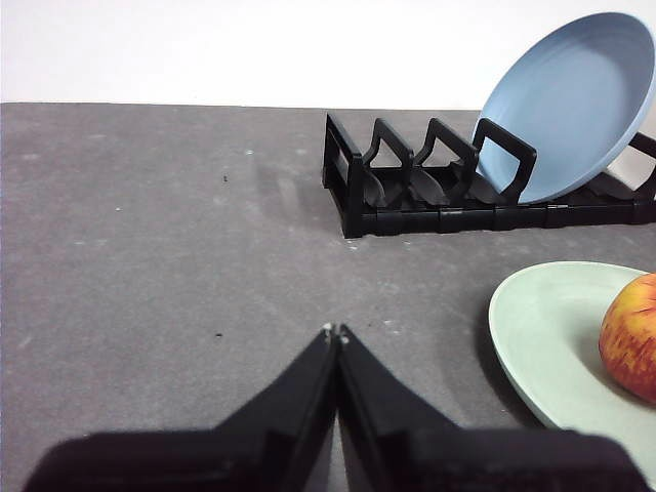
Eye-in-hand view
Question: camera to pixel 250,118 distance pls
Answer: 68.4 centimeters

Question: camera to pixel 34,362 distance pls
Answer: 27.3 centimeters

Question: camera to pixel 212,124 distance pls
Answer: 64.9 centimeters

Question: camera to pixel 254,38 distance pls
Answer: 70.3 centimeters

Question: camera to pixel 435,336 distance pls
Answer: 31.9 centimeters

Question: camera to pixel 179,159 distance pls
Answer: 53.9 centimeters

